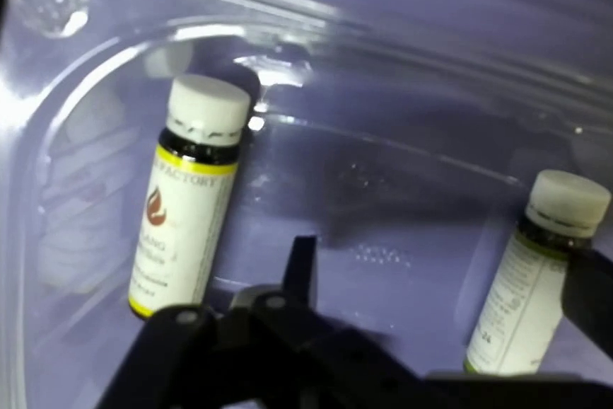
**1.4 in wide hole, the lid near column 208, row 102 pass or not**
yep

